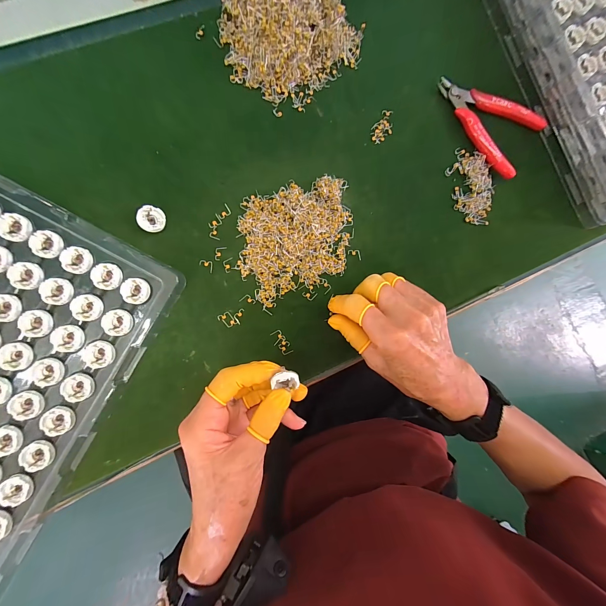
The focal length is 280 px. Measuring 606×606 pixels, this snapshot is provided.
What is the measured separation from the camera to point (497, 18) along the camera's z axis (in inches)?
12.09

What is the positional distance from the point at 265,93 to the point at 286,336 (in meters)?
0.242

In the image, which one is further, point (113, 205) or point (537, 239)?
point (537, 239)

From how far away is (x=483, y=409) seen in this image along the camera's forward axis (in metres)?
0.252

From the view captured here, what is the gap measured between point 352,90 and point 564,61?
0.218 metres

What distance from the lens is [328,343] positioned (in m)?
0.283

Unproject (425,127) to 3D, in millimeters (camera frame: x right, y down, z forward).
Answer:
(131, -188, 296)

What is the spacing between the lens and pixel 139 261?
25.0 cm

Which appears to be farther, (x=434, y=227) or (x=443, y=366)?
(x=434, y=227)

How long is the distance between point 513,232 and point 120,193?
40.4 centimetres

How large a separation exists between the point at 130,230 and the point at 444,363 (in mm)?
302

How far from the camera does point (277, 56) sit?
0.839 ft

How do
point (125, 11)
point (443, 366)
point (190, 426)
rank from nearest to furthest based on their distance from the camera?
point (190, 426), point (443, 366), point (125, 11)

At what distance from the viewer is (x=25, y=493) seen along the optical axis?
0.756 feet

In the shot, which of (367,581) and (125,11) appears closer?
(367,581)

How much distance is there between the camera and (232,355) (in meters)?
0.265

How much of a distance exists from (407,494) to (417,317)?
0.181 metres

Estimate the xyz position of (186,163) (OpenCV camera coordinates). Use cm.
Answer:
(-11.2, -13.4, 26.7)

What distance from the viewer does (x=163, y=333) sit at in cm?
25.7

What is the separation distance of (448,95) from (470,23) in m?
0.096

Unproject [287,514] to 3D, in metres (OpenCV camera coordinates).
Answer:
(-0.017, 0.230, 0.301)

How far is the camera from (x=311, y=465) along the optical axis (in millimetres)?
347

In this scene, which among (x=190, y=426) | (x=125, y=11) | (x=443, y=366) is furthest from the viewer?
(x=125, y=11)
